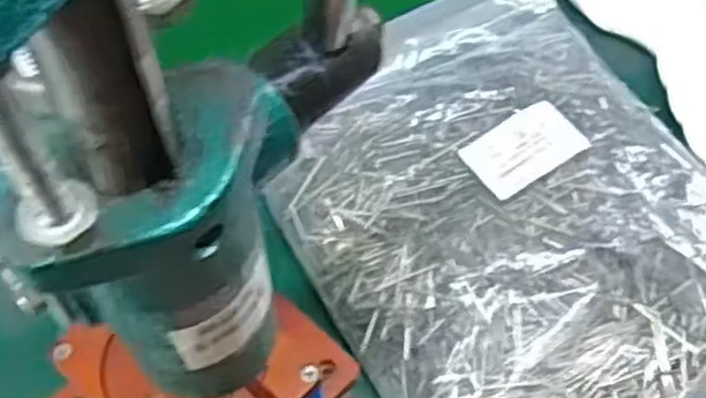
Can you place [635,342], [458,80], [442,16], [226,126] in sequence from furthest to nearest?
[442,16] > [458,80] > [635,342] > [226,126]

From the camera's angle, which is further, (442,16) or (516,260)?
(442,16)

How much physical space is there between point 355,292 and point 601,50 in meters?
0.23

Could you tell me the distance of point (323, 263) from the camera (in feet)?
1.46

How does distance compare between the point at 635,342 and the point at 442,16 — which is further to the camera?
the point at 442,16

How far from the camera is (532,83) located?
0.48 m

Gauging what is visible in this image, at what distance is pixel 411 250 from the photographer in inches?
17.19

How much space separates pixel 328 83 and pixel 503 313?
21.6 cm

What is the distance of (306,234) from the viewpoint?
0.45 metres

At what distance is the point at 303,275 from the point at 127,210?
0.945 ft

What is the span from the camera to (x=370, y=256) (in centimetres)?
43.8

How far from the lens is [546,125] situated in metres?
0.45

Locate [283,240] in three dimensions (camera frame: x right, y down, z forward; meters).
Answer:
(-0.039, 0.023, 0.470)

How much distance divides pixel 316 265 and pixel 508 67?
0.16 metres

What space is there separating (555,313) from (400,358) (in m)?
0.08

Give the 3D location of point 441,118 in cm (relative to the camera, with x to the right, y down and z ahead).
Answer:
(4.8, -4.4, 45.8)

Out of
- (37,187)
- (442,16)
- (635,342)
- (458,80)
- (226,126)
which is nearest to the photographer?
(37,187)

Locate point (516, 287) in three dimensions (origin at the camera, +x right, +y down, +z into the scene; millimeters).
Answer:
(84, 46, 428)

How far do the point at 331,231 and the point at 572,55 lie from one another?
18.7 centimetres

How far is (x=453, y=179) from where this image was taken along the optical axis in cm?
44.6

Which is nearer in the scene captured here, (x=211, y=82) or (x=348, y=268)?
(x=211, y=82)

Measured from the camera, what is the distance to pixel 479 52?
0.51 metres

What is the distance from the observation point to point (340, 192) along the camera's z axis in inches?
17.98
